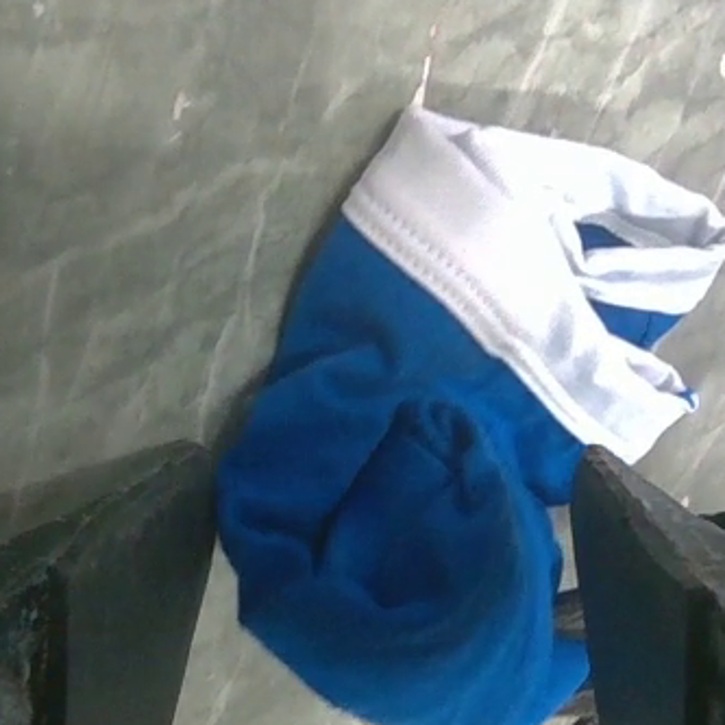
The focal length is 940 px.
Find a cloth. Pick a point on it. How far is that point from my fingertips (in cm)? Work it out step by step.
Where the fingertips would meet: at (381, 456), depth ~ 14.9 cm
Cloth: at (514, 262), depth ~ 15.9 cm
Forward = object depth - fingertip depth = 15.9 - 14.9 = 1.0 cm
Right of the fingertips ~ 2.2 cm
Down from the fingertips ~ -3.1 cm
Distance = sqrt(forward**2 + right**2 + down**2) = sqrt(1.0**2 + 2.2**2 + (-3.1)**2) = 3.9 cm
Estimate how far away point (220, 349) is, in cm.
14.7
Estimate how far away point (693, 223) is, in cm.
19.6
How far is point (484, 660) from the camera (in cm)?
14.2
